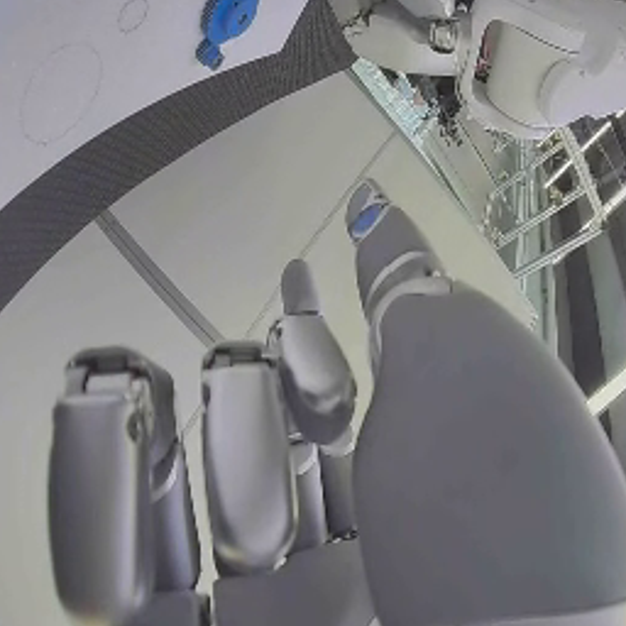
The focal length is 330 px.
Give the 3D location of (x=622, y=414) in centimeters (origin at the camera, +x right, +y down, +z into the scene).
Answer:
(224.1, 57.9, 166.3)

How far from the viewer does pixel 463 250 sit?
129.0cm

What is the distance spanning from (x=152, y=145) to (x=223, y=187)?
69.1 cm

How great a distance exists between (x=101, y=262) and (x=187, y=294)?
0.817ft

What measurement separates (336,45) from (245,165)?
1.830 feet

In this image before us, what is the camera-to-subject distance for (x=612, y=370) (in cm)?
193.4

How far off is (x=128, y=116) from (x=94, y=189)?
3.02 inches

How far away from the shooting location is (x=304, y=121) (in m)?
1.167

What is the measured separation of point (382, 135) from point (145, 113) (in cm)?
120.5

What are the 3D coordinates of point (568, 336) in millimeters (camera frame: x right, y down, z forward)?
(2270, 138, 2368)

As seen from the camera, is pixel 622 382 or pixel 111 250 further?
pixel 622 382

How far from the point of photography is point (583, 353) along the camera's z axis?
7.280 feet

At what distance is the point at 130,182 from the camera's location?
36.9 centimetres

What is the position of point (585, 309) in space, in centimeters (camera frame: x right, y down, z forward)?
(245.7, -6.8, 233.1)

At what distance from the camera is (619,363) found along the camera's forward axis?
1.874 meters

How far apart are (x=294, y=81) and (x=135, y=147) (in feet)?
1.186

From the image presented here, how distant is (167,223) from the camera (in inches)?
36.14

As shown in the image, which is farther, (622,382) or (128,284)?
(622,382)

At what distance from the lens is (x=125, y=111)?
0.265 metres

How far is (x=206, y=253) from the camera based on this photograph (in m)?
0.972
